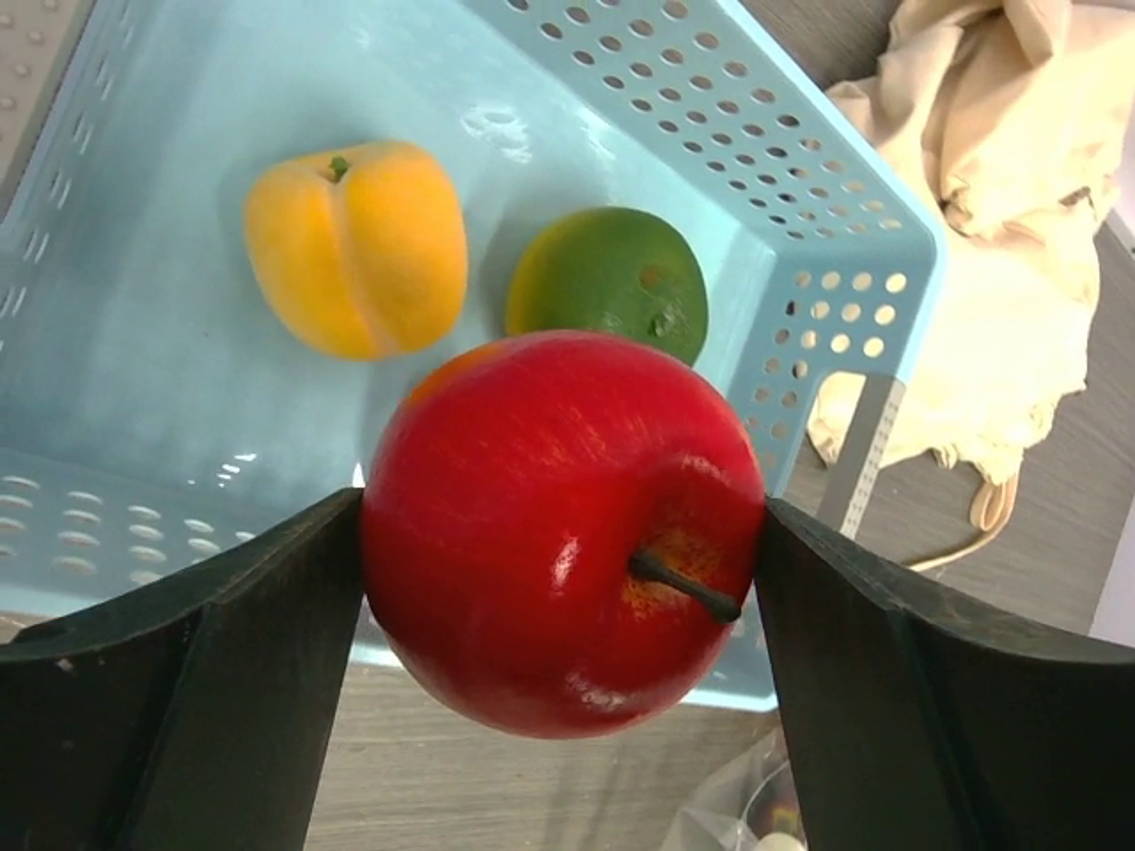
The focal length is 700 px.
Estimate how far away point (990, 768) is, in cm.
6.4
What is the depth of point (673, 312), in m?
0.240
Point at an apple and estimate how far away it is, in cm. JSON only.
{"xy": [564, 495], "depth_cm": 10.6}
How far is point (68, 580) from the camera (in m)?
0.145
